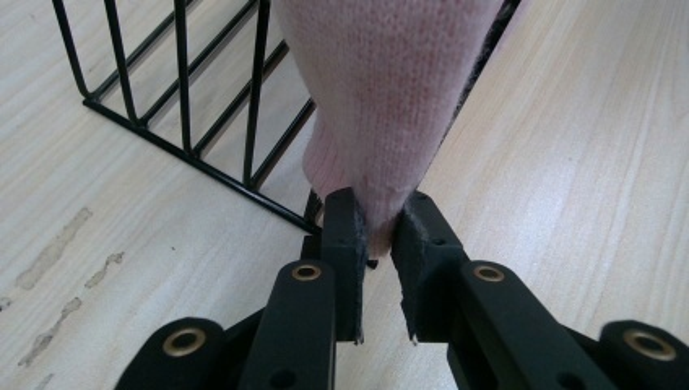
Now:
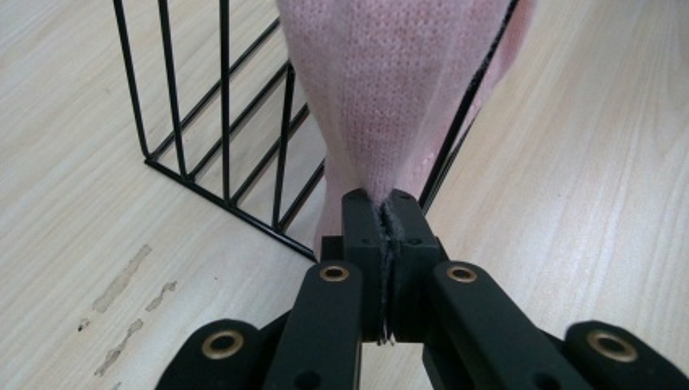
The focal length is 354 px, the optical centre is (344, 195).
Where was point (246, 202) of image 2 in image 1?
[211, 153]
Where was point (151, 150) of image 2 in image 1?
[91, 89]
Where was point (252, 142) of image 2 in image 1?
[218, 87]
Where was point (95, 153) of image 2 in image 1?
[16, 93]
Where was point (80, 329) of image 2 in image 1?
[1, 309]
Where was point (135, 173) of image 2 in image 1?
[72, 119]
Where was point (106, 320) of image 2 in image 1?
[33, 299]
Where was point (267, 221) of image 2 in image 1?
[237, 177]
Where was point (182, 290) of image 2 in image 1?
[131, 262]
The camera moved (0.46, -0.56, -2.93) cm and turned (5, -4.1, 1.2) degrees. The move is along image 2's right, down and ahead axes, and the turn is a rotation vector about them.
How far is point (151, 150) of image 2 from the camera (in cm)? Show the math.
Match in image 1: (91, 89)
Lens distortion: small
Corrected for the turn = (91, 89) rotated by (-5, 4.1, -1.2) degrees = (130, 131)
Parallax in x = 130 - 151 = -21 px
Pixels from centre = 130 - 344 = -214 px
Depth = (focal length · move right - pixels from centre · move ahead) / parallax = (354 · 0.46 - (-214) · (-2.93)) / (-21) = (162.84 - 627.02) / (-21) = -464.18 / (-21) = 22.1 cm
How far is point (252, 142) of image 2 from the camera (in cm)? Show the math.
Match in image 1: (218, 87)
Lens distortion: small
Corrected for the turn = (218, 87) rotated by (-5, 4.1, -1.2) degrees = (246, 124)
Parallax in y = 124 - 142 = -18 px
Pixels from centre = 124 - 195 = -71 px
Depth = (focal length · move down - pixels from centre · move ahead) / parallax = (354 · (-0.56) - (-71) · (-2.93)) / (-18) = (-198.24 - 208.03) / (-18) = -406.27 / (-18) = 22.6 cm
